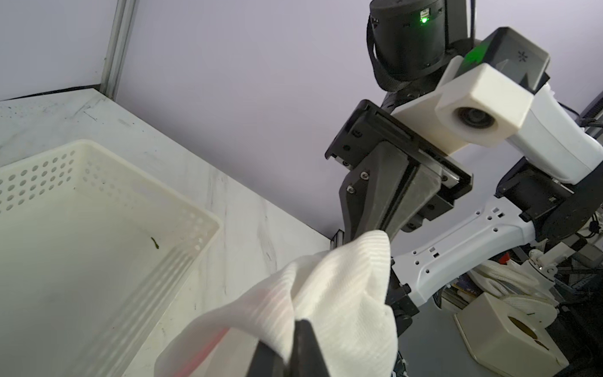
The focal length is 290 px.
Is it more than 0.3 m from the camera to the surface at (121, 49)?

yes

